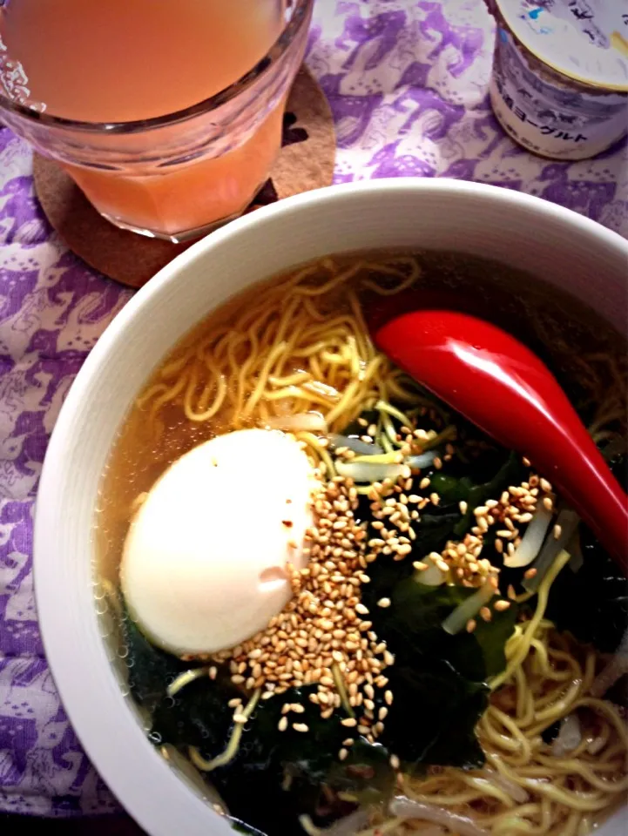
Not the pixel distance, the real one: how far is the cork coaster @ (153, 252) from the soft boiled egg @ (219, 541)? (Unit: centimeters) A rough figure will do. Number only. 9
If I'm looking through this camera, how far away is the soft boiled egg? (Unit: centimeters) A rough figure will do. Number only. 25
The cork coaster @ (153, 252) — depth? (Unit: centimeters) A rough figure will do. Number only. 29
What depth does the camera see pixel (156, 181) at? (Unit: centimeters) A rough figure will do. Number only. 27
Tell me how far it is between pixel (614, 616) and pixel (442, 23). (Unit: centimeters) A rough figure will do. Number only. 18
